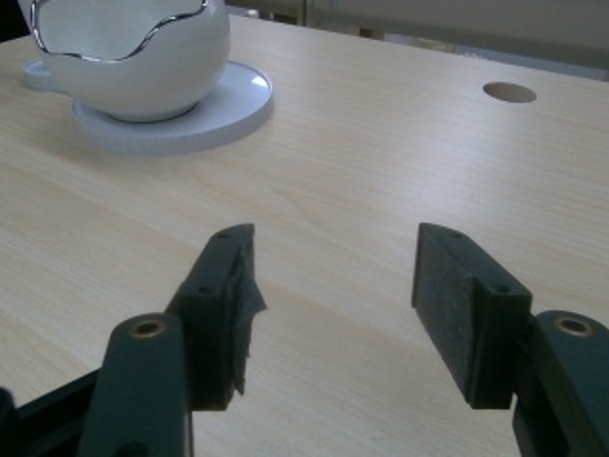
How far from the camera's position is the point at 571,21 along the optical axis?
4.247ft

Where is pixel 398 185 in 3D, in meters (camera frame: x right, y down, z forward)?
(0.063, -0.029, 0.279)

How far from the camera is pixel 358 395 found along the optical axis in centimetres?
16.8

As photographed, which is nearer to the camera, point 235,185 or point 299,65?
point 235,185

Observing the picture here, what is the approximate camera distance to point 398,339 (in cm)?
18.8

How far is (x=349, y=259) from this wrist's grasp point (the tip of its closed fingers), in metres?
0.12

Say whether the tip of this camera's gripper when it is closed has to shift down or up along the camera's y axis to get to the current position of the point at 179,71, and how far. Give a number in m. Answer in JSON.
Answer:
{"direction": "up", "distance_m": 0.113}

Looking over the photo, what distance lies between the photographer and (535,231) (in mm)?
246

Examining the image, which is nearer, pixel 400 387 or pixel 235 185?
pixel 400 387

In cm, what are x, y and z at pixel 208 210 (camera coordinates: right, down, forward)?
(-5.9, -1.1, 25.5)

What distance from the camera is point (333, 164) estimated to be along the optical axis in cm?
29.6

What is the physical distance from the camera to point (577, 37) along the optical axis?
51.62 inches

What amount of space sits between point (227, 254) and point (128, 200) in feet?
0.65

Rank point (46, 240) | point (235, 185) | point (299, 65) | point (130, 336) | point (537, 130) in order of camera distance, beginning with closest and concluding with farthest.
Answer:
point (130, 336), point (46, 240), point (235, 185), point (537, 130), point (299, 65)

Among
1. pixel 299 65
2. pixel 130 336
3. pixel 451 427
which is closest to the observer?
pixel 130 336

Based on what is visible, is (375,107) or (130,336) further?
(375,107)

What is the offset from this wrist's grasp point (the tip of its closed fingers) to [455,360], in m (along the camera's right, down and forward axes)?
(0.023, 0.020, -0.030)

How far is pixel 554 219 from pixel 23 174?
1.146 feet

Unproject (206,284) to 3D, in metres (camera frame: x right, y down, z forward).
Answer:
(-0.018, 0.010, 0.074)

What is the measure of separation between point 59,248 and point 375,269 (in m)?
0.17

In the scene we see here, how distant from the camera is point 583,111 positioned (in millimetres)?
375

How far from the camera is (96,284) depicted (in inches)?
8.17

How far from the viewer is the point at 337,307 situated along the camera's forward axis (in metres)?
0.20

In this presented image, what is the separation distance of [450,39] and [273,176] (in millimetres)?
1478

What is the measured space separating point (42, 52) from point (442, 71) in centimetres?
36.8

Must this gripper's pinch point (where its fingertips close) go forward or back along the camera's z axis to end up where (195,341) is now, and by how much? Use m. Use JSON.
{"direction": "back", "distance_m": 0.041}

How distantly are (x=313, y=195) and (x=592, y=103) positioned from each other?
305 millimetres
